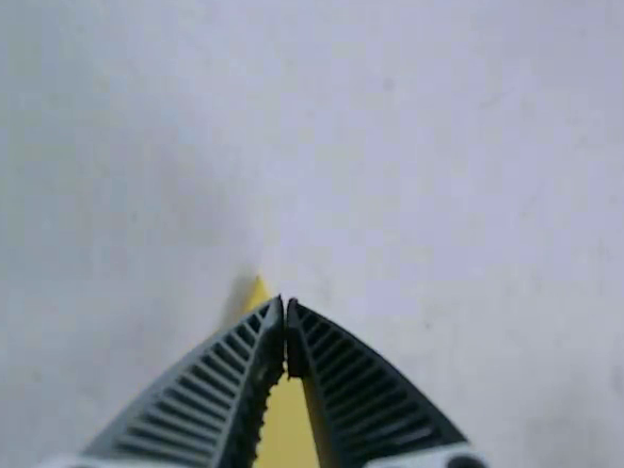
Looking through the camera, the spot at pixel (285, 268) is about 16 cm away.
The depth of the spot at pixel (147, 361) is 15 cm.
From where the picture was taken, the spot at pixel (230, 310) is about 15 cm away.
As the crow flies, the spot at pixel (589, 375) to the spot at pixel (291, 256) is 11 cm.
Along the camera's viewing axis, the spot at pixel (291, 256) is 16 cm out.
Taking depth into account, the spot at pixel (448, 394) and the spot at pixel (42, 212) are 14 cm apart.
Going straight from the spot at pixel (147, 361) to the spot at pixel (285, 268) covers 5 cm.
